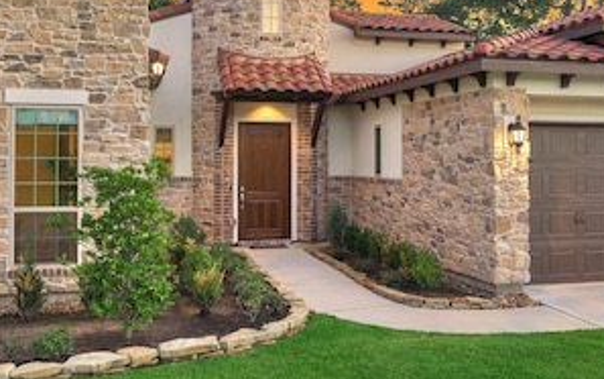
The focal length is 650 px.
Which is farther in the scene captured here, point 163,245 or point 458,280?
point 458,280

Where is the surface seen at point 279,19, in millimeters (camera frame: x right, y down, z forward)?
(-487, -3713, 13759)

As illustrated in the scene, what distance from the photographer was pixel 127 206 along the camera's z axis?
7171 mm

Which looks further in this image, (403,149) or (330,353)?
(403,149)

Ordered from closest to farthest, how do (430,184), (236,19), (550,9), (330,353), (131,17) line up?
(330,353) < (131,17) < (430,184) < (236,19) < (550,9)

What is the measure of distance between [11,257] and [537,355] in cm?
648

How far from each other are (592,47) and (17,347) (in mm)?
8622

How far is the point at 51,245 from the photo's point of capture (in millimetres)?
8777

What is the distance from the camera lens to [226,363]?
21.4 feet

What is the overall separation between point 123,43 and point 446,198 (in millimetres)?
5467

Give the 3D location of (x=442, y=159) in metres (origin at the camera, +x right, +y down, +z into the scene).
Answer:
(2.27, -0.50, 10.45)

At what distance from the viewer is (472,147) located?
948cm

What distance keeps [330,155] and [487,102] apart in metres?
5.92

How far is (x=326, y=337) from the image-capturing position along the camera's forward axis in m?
7.39

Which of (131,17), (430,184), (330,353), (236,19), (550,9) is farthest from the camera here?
(550,9)

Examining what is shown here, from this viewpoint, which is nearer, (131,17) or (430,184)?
(131,17)

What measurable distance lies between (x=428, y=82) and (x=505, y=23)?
22859 millimetres

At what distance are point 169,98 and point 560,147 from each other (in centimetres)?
793

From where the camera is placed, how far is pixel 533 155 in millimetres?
9915

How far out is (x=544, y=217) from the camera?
10043mm

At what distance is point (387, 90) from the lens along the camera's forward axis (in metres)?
12.0

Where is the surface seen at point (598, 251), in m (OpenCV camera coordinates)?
(4.68, 0.95, 10.34)

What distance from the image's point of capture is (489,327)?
25.9 feet
